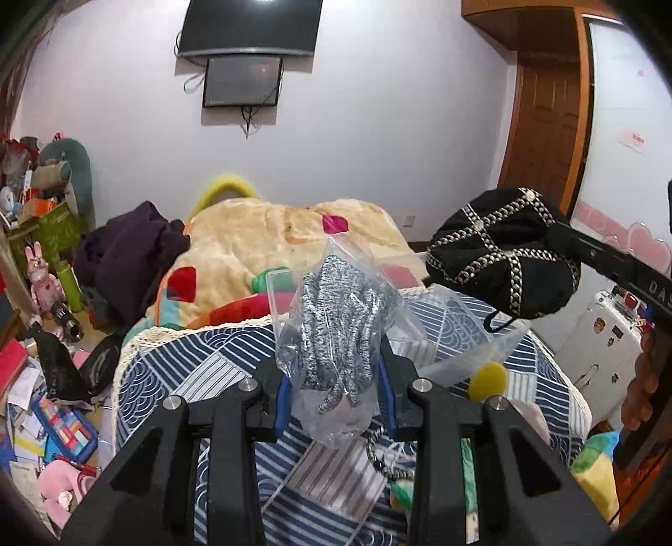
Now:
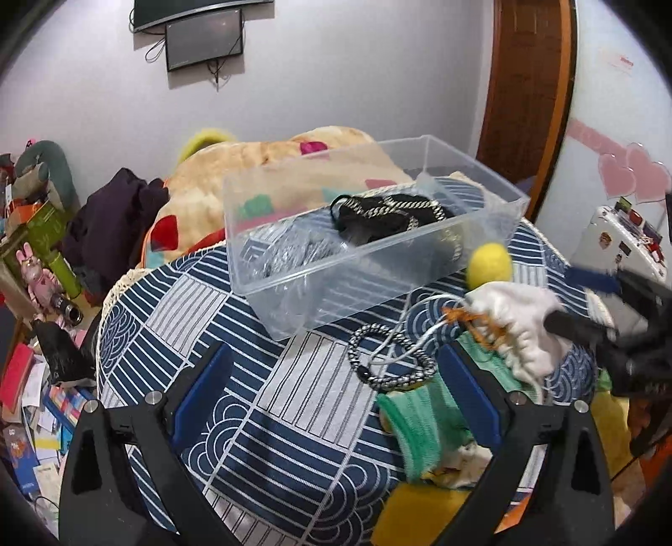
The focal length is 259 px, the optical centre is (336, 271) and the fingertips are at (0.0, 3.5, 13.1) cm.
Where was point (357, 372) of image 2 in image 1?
[373, 463]
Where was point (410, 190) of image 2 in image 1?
[427, 297]
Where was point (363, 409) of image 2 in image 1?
[375, 491]
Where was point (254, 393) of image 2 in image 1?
[285, 474]
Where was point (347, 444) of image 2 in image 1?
[360, 516]
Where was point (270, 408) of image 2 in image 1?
[298, 486]
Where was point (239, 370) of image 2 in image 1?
[272, 453]
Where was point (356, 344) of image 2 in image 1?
[374, 442]
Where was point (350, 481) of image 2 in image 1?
[360, 542]
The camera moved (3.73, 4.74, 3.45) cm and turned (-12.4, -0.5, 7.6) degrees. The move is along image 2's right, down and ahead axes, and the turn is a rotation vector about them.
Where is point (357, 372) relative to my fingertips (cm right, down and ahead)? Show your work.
Same point in image 1: (373, 463)
Lens distortion: too large to triangulate
Depth ≈ 17.2 cm
Right of the camera ≈ 1.5 cm
Down from the camera ≈ 7.1 cm
From the fingertips = (right, down, depth) - fingertips = (1.5, 7.1, 17.2) - (0.0, 3.5, 13.1) = (1.5, 3.6, 4.1) cm
Between the fingers? no
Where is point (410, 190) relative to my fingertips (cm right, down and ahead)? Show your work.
Same point in image 1: (427, 297)
Lens distortion: too large to triangulate
Depth ≈ 32.7 cm
Right of the camera ≈ 10.0 cm
Down from the camera ≈ -10.9 cm
From the fingertips = (right, down, depth) - fingertips = (10.0, -10.9, 32.7) - (0.0, 3.5, 13.1) = (10.0, -14.4, 19.6) cm
Between the fingers? no
